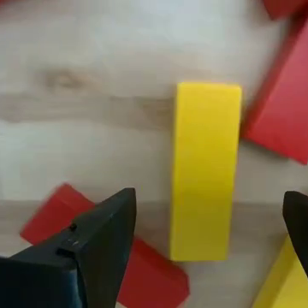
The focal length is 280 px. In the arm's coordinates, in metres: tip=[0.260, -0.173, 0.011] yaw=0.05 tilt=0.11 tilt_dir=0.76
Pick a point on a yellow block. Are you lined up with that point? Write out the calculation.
Yellow block: pixel (205, 167)
Going straight down, the gripper lands at: (209, 201)
Error right in the image ~ -0.001 m
Error up in the image ~ 0.015 m
Image right, in the arm's axes = (cos(yaw), sin(yaw)) = (cos(0.05), sin(0.05)) = (0.999, 0.050)
Image up, in the arm's axes = (-sin(yaw), cos(yaw)) = (-0.050, 0.999)
Move = error right * image right + error up * image up = -0.001 * (0.999, 0.050) + 0.015 * (-0.050, 0.999) = (-0.002, 0.015) m
New position = tip + move = (0.260, -0.173) + (-0.002, 0.015) = (0.258, -0.158) m
Distance to move = sqrt((-0.002)**2 + 0.015**2) = 0.015 m
Lined up (within 0.02 m)? 0.015 < 0.02, so yes
